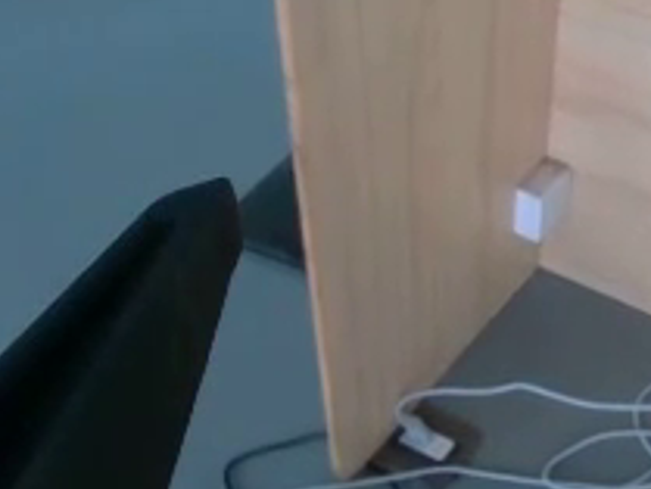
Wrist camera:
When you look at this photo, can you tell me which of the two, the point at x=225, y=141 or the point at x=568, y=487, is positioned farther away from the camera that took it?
point at x=225, y=141

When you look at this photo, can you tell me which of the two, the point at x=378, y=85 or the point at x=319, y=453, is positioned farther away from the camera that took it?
point at x=319, y=453

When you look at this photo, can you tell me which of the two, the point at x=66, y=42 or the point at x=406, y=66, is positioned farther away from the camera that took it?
point at x=66, y=42

